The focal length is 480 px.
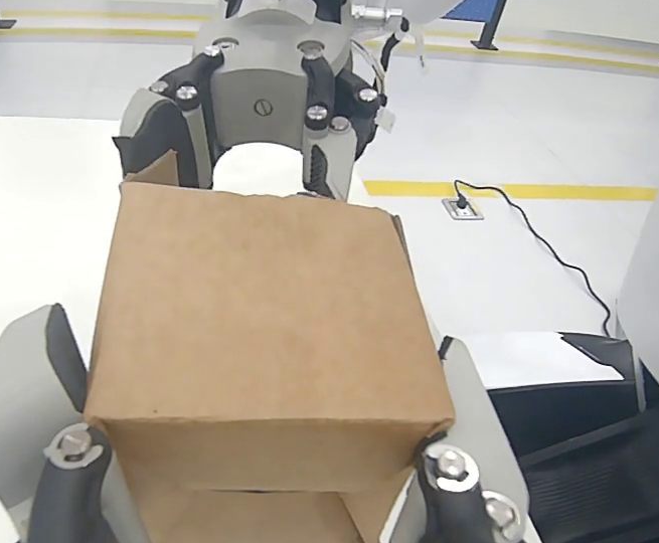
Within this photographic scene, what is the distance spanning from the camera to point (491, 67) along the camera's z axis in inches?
123.88

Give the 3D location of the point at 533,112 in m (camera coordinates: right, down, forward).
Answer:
(1.036, -0.805, 2.707)

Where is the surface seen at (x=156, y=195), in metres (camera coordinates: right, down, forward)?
(-0.047, -0.021, 0.131)

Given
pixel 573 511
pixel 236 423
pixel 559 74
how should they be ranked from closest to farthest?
pixel 236 423 → pixel 573 511 → pixel 559 74

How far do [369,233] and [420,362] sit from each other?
4.6cm

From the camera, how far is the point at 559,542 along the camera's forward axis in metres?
0.65

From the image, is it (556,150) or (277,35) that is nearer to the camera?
(277,35)

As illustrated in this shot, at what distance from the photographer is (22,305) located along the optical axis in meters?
0.38

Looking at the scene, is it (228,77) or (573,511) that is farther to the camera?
(573,511)

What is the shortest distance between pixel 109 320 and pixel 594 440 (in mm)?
804

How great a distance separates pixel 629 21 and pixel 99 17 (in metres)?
3.40

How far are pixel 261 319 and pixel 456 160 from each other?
216.9cm

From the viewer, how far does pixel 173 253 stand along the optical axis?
0.376 feet

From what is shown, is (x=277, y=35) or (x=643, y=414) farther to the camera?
(x=643, y=414)

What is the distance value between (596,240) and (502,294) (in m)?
0.56

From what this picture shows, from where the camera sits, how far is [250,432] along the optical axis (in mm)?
87

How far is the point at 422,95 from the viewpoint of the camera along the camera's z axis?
265.7 centimetres

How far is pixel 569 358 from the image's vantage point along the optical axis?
32.49 inches

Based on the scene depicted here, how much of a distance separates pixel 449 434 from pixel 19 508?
8.4 cm

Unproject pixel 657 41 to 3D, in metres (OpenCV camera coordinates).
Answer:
(2.270, -1.587, 3.735)

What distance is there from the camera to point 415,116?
2.44 m

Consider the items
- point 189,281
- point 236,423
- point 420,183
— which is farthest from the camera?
point 420,183

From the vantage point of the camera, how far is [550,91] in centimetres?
298.9
